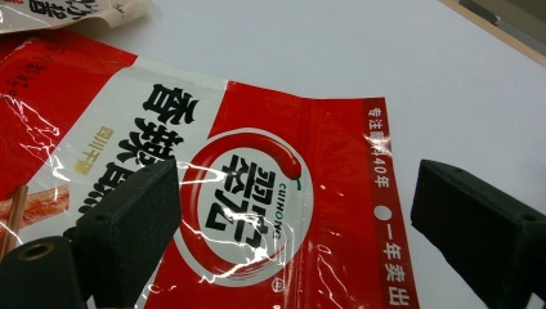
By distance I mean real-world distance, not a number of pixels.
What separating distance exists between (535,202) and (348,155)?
14.7 cm

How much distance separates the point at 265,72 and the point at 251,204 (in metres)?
0.103

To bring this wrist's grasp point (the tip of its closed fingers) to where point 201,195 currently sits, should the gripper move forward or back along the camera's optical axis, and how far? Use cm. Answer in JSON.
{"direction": "forward", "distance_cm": 2.0}

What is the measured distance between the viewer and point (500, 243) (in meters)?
0.065

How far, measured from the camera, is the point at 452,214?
0.079m

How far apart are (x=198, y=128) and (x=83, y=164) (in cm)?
5.7

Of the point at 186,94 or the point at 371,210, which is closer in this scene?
the point at 371,210

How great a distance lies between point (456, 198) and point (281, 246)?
2.82 inches

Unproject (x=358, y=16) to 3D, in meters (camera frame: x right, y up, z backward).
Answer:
(0.083, 0.133, -0.268)

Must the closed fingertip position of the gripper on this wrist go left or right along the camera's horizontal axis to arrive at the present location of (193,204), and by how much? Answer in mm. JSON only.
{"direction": "left", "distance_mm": 45}

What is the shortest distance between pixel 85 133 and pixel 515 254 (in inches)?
6.21

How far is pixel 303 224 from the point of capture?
0.428ft

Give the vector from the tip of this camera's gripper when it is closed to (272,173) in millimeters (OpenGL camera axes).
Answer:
(-9, -3, -34)

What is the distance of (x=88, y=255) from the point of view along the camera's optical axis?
0.190 ft

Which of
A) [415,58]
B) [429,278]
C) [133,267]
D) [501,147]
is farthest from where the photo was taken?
[415,58]

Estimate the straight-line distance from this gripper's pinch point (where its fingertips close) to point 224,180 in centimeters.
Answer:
4.2

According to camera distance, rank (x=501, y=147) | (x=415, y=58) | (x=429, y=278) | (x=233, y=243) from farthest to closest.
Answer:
(x=415, y=58), (x=501, y=147), (x=429, y=278), (x=233, y=243)

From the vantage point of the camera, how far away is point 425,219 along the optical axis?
0.090 metres

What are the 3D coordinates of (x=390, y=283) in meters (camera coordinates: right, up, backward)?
(0.048, -0.053, -0.113)

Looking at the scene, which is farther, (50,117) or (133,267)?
(50,117)

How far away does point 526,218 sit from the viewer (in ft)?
0.206

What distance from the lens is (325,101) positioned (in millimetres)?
182

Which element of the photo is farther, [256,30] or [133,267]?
[256,30]

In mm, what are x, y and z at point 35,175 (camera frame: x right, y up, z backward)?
(-94, -9, -110)

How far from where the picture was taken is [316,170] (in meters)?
0.150

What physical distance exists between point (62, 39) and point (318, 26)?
0.187 metres

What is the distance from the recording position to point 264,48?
21.1 centimetres
